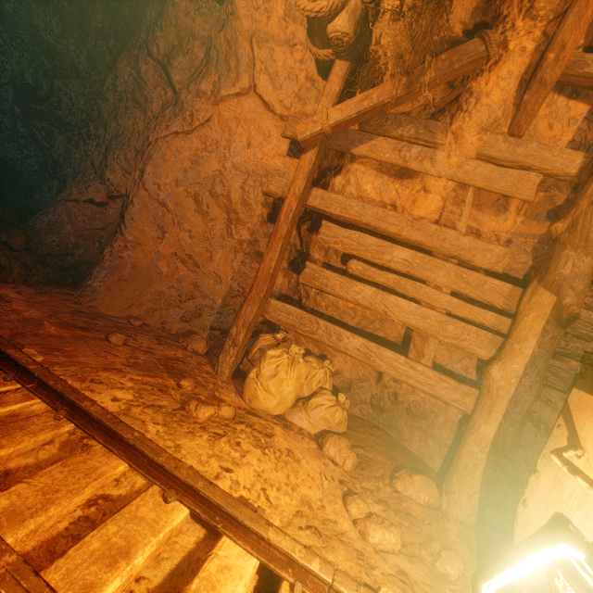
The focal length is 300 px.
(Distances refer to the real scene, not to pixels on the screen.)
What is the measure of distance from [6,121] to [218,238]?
6.02 meters

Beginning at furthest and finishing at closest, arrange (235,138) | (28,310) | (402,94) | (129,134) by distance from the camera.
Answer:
(129,134), (235,138), (28,310), (402,94)

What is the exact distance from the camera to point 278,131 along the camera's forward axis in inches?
150

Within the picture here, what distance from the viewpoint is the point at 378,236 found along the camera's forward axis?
3.38 meters

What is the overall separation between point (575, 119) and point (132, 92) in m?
5.69

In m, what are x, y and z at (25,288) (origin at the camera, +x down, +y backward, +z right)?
(-0.09, -3.45, -3.15)

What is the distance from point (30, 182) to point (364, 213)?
264 inches

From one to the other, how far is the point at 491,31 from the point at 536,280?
2.19 meters

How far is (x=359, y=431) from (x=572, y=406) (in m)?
2.51

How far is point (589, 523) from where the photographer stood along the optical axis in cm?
93

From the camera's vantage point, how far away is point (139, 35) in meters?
4.58

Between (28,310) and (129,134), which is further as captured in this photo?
(129,134)

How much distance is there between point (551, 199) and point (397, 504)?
124 inches

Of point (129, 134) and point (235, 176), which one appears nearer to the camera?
point (235, 176)

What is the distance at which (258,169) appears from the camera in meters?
3.87

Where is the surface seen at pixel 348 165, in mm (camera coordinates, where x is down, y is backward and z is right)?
(-1505, -3404, 601)

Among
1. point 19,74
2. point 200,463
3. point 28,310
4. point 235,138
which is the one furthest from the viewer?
point 19,74

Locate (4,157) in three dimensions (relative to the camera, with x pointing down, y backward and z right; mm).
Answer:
(-2737, -5859, -5777)

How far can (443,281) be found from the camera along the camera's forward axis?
9.57ft

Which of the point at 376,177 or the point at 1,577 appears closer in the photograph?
the point at 1,577

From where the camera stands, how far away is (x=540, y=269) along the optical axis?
8.36 ft

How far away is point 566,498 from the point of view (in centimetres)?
105

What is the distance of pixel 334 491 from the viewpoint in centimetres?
232
